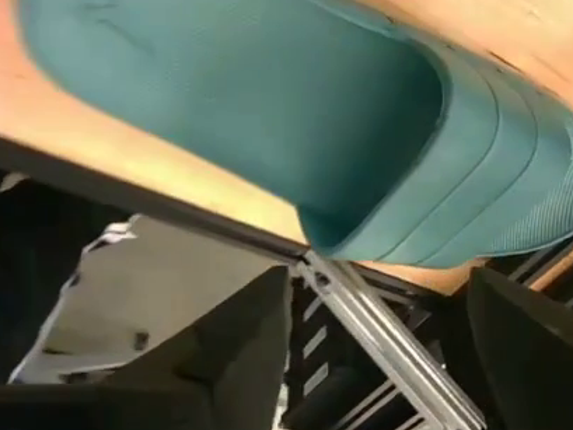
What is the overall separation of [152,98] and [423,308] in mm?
225

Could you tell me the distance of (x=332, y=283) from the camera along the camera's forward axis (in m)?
0.289

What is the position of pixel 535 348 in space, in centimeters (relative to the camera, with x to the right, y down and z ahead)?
(4.3, 2.3, 7.3)

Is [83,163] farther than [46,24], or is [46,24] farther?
[83,163]

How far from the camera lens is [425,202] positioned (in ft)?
0.562

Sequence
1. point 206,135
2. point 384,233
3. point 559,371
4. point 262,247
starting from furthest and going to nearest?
point 262,247, point 206,135, point 384,233, point 559,371

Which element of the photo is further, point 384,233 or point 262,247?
point 262,247

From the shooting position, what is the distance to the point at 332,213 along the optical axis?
23.1 cm

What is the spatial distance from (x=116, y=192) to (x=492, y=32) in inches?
7.87

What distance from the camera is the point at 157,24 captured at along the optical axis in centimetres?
18.8

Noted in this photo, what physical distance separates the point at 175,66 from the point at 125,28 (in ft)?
0.075

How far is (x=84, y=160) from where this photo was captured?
23.8 cm

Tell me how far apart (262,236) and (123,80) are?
0.112 m

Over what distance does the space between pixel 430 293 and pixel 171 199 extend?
18.1 cm

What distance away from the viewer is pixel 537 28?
0.609ft

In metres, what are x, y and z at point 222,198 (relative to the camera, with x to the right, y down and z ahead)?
(-0.034, -0.009, 0.254)

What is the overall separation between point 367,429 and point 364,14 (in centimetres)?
35.0

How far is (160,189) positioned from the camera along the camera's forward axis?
25.0cm

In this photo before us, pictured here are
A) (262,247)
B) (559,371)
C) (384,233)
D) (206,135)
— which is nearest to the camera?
(559,371)

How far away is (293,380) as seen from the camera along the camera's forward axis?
0.435 meters

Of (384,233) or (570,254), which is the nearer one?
(384,233)

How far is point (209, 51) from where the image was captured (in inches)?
7.67

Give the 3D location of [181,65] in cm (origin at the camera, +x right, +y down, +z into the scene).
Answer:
(-4.4, -6.4, 19.9)
